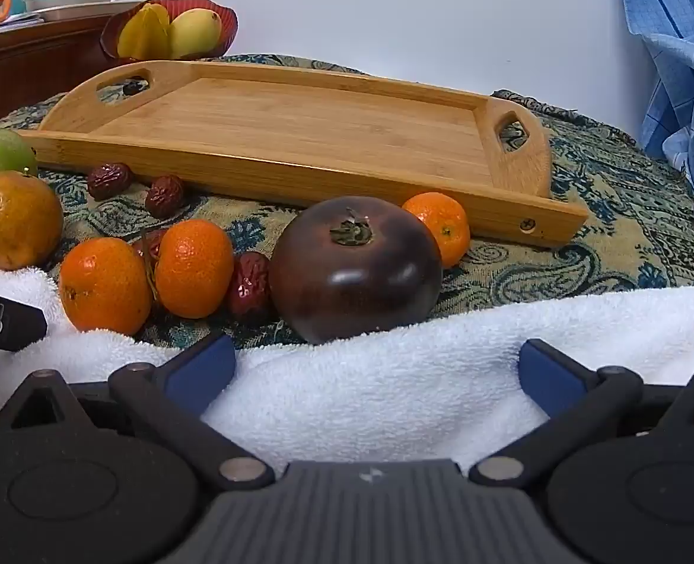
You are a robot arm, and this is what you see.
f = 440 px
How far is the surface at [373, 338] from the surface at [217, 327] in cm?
6.6 cm.
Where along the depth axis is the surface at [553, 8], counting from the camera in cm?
61.5 cm.
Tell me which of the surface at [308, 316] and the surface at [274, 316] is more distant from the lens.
The surface at [274, 316].
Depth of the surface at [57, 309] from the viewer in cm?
15.9 cm.
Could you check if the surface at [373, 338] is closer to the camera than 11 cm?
No.
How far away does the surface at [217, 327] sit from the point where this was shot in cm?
17.2 cm.
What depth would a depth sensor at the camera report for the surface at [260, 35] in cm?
74.2 cm.
